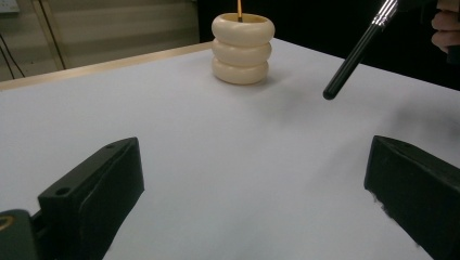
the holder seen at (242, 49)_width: 9.9cm
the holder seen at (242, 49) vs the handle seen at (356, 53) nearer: the handle
